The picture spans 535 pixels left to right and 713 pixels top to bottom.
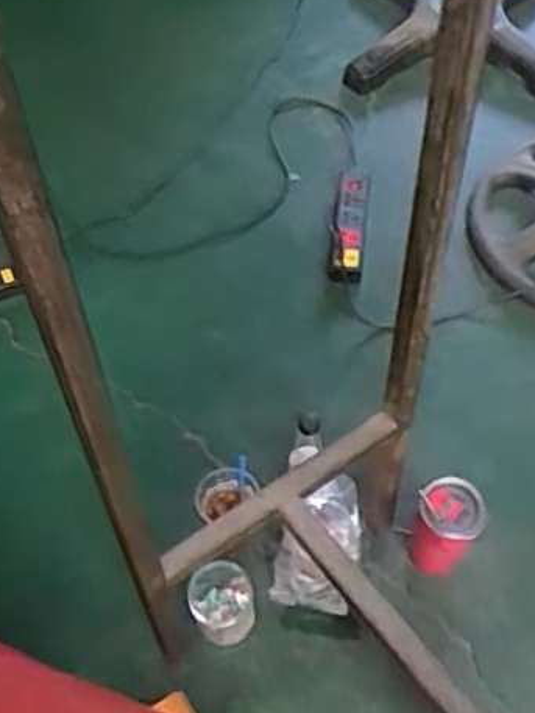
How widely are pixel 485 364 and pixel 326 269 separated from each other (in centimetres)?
33.7

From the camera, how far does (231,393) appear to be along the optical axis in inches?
63.96

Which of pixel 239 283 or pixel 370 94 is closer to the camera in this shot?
pixel 239 283

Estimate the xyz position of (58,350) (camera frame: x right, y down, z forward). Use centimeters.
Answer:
(-14.6, -0.4, 63.9)

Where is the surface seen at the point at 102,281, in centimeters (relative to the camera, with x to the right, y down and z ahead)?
(-28.8, -13.0, 159.7)

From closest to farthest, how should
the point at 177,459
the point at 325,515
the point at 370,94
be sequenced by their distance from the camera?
the point at 325,515 < the point at 177,459 < the point at 370,94

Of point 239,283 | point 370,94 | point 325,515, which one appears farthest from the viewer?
point 370,94

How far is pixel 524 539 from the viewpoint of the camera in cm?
139.7

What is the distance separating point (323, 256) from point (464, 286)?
0.884 ft

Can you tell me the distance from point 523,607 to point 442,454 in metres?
0.25

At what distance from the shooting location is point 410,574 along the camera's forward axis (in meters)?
1.40

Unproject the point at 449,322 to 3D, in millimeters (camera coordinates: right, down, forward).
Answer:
(325, -61, 1645)

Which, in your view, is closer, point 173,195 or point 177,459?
point 177,459

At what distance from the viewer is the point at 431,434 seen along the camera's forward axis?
1472 mm

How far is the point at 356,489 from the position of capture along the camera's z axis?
1338 millimetres

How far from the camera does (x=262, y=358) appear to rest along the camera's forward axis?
1.62 meters

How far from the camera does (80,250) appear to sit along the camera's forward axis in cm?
161.9

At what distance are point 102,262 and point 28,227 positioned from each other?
1.10 m

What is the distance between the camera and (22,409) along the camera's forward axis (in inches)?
60.53

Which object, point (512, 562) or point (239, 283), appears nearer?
point (512, 562)

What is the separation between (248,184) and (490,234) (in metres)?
0.48

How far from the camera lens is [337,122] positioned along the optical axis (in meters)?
1.94

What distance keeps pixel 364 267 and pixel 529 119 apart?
0.59 m
